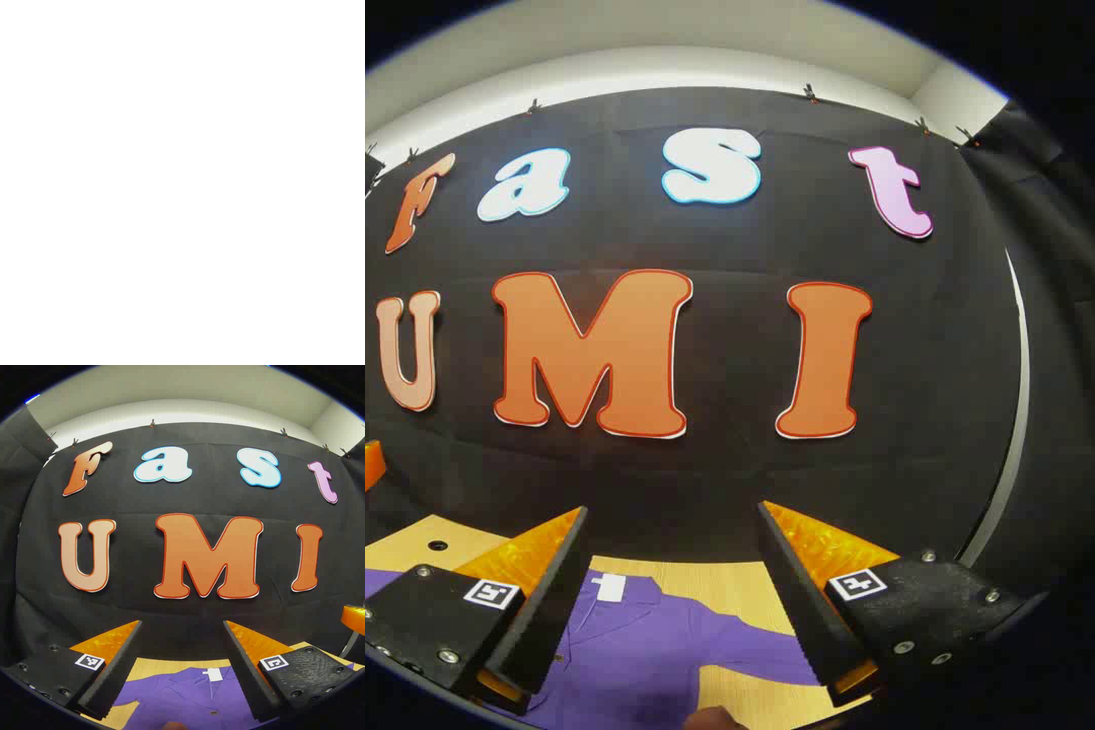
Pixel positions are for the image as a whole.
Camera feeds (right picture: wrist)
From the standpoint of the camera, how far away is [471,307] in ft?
1.45

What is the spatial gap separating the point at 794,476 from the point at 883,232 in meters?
0.55

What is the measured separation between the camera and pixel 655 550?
0.59m

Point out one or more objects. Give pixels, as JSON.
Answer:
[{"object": "shirt", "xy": [661, 649]}]

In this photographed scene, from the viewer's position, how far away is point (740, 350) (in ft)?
1.70

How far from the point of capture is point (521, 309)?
452 millimetres

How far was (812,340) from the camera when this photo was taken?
0.53m

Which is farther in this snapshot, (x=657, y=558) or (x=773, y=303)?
(x=657, y=558)

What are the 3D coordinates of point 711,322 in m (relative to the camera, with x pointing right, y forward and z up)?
(-0.028, 0.504, 0.077)

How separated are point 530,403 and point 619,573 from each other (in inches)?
18.09

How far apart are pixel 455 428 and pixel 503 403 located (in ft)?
0.54

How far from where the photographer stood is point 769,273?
1.670 feet

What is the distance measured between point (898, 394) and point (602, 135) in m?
0.82

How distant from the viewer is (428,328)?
42.7 centimetres

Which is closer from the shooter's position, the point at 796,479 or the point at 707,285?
the point at 707,285

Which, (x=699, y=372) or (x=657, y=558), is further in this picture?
(x=657, y=558)

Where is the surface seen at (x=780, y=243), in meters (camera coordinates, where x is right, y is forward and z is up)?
(0.092, 0.507, 0.230)

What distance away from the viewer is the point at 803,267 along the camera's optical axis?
0.52 metres
